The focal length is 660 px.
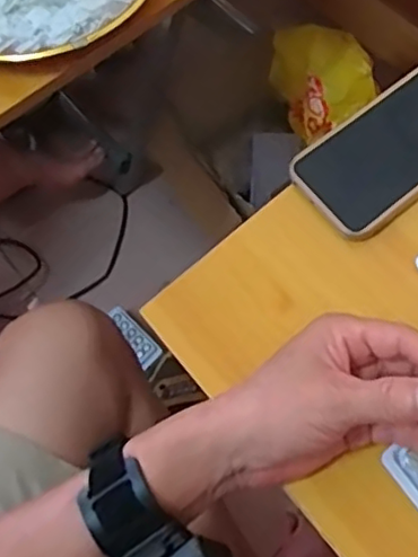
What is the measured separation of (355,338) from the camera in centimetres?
37.2

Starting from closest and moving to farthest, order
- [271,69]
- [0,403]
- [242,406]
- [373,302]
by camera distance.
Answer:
[242,406]
[373,302]
[0,403]
[271,69]

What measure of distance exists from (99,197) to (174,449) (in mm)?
683

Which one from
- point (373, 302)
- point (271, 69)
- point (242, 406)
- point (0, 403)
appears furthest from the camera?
point (271, 69)

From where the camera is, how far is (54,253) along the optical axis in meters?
0.973

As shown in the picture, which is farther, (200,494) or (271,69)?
(271,69)

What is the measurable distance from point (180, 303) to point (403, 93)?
0.751 feet

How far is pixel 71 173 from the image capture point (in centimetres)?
96.4

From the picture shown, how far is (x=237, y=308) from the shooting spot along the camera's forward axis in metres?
0.452

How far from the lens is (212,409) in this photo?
38.1 centimetres

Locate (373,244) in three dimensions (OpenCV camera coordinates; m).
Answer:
(0.114, -0.024, 0.455)

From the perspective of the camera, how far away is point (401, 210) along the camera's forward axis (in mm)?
454

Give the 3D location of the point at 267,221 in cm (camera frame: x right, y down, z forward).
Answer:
(4.1, -4.0, 46.2)

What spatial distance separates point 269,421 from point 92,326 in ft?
0.927

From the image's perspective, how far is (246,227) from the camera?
1.525 feet

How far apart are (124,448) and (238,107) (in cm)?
67.4

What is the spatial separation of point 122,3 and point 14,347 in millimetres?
302

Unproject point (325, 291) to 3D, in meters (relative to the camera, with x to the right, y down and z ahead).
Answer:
(0.079, 0.008, 0.448)

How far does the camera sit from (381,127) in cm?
47.6

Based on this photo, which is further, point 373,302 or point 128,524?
point 373,302

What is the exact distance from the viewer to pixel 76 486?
0.388 m

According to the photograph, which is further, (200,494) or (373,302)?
(373,302)
